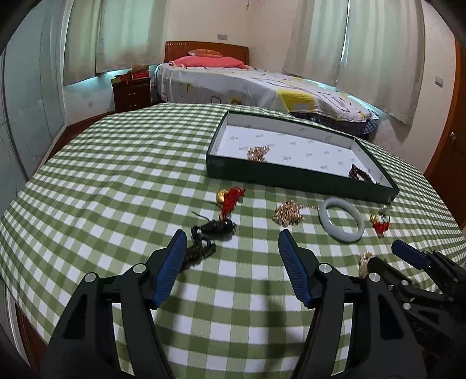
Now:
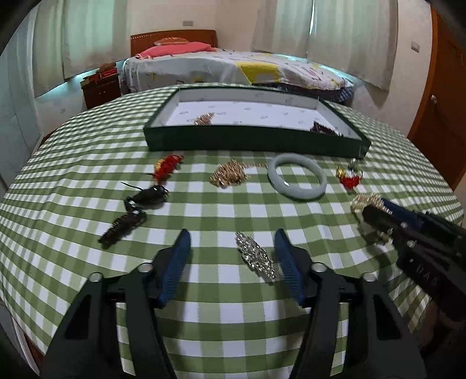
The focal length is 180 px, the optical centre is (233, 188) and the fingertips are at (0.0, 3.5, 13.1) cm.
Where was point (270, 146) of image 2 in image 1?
[319, 189]
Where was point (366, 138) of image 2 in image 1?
[394, 184]
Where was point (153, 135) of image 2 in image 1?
[213, 163]
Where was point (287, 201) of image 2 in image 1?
[334, 242]
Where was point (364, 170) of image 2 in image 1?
[390, 214]
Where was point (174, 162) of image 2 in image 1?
[237, 194]
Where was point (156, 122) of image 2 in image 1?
[214, 148]
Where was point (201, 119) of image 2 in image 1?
[257, 151]
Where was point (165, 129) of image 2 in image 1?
[228, 160]
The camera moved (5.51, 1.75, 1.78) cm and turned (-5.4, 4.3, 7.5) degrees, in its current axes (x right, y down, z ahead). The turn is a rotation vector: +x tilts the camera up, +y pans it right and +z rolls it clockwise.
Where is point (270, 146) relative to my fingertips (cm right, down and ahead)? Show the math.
In image 1: (319, 189)
Lens distortion: too large to triangulate
Depth by eye ≈ 22.4 cm
Right of the camera ≈ 4.8 cm
Down from the camera ≈ -5.3 cm
From the fingertips = (right, down, depth) − fingertips = (4.8, -5.3, 22.4) − (0.0, 3.5, 13.1) = (4.8, -8.8, 9.3) cm
Between the fingers? no
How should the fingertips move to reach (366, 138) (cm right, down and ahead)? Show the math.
In image 1: (394, 184)
Lens distortion: too large to triangulate
Depth by eye ≈ 22.7 cm
Right of the camera ≈ 21.8 cm
Down from the camera ≈ -8.1 cm
From the fingertips = (right, down, depth) − fingertips = (21.8, -8.1, 22.7) − (0.0, 3.5, 13.1) = (21.8, -11.6, 9.6) cm
Between the fingers? no
